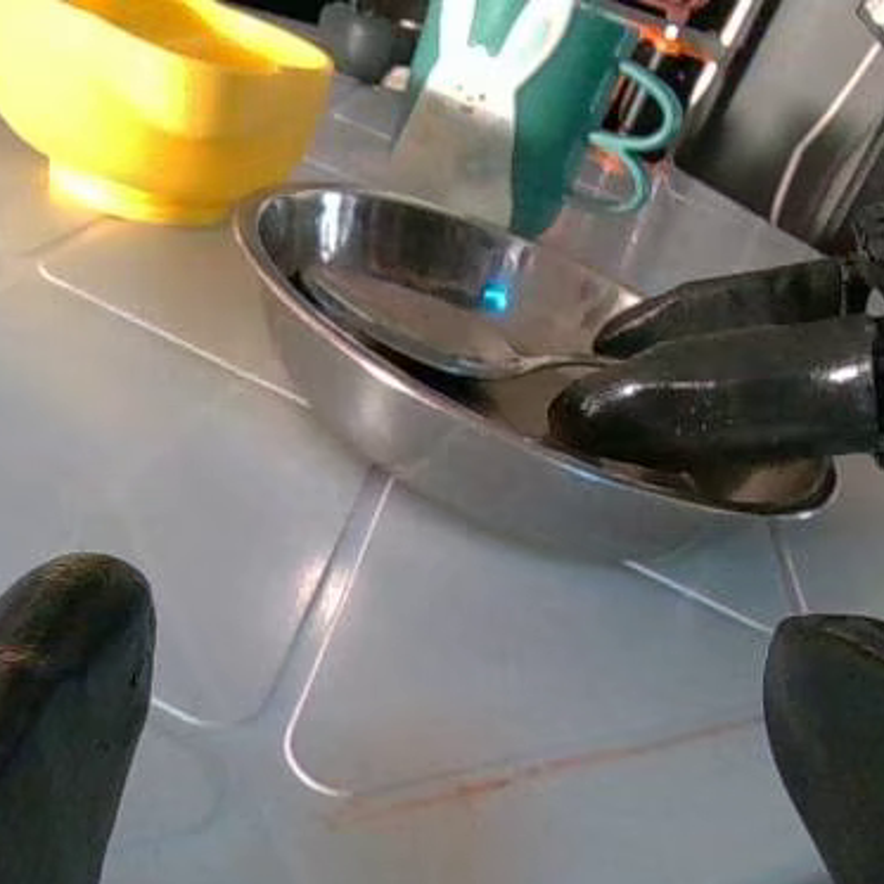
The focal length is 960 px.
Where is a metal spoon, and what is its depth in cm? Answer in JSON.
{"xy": [399, 318], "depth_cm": 26.7}
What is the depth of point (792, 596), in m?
0.235
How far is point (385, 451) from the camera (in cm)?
20.8
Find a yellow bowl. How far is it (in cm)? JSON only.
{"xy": [167, 107], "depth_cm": 24.9}
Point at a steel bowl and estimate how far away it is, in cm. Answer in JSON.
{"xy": [463, 439], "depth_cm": 19.2}
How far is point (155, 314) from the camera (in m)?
0.248
